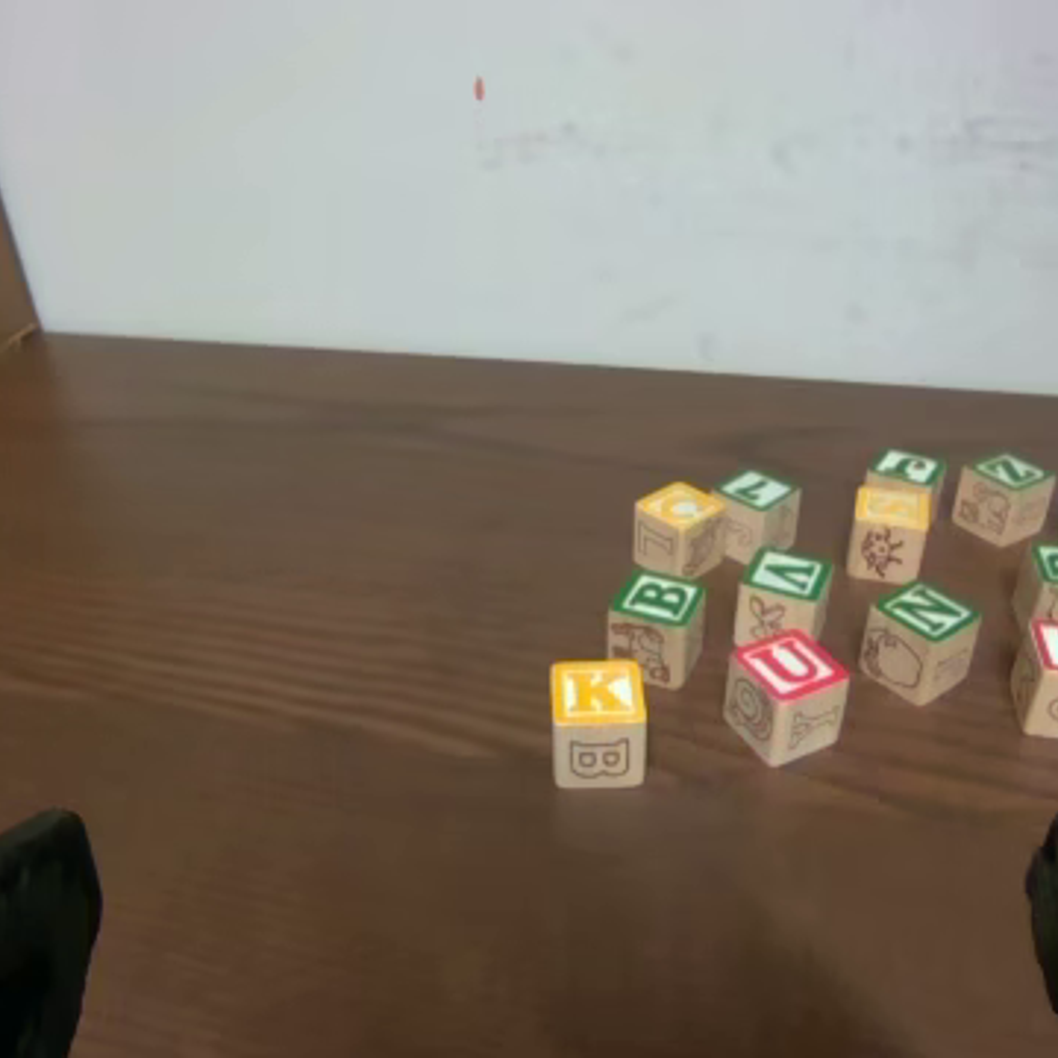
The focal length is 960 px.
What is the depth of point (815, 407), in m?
0.57
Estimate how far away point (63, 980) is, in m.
0.09
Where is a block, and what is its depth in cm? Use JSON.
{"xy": [789, 680], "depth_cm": 31.9}
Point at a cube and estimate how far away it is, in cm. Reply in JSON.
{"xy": [598, 706], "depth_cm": 30.9}
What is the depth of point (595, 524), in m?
0.46
